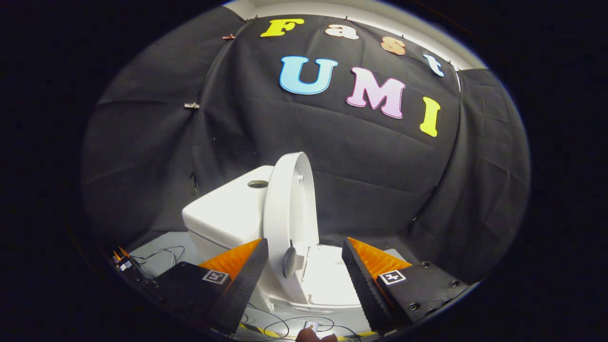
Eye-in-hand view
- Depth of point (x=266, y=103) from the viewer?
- about 766 mm
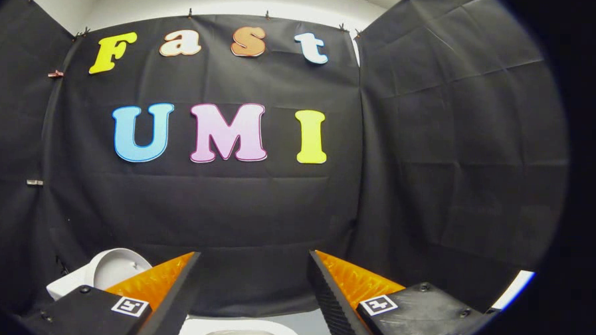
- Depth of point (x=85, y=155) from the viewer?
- about 691 mm
